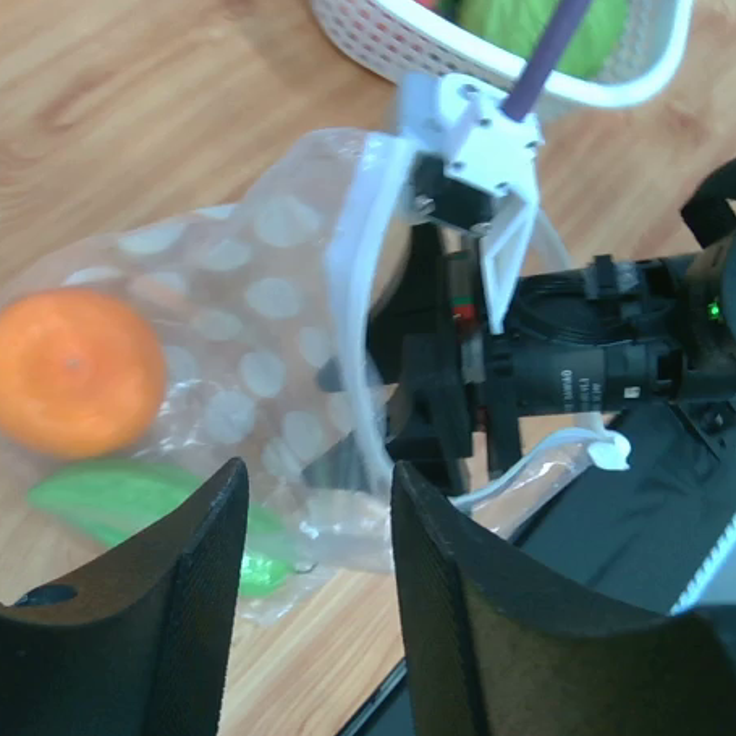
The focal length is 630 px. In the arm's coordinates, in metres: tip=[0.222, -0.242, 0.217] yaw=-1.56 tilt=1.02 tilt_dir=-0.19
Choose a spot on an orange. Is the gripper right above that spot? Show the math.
Orange: pixel (65, 376)
Going straight down, the gripper lands at: (207, 473)
Gap right in the image ≈ -0.071 m
Gap up in the image ≈ 0.043 m
Image right, in the arm's axes = (cos(yaw), sin(yaw)) = (cos(-1.56), sin(-1.56)) = (0.011, -1.000)
Image up, in the arm's axes = (-sin(yaw), cos(yaw)) = (1.000, 0.011)
Move = gap right × image right + gap up × image up = -0.071 × (0.011, -1.000) + 0.043 × (1.000, 0.011) = (0.042, 0.071) m
Target = tip + move = (0.222, -0.242) + (0.042, 0.071) = (0.264, -0.171) m
Distance to move = √(0.042² + 0.071²) = 0.082 m
Lined up (within 0.02 m)? 0.082 ≥ 0.02, so no
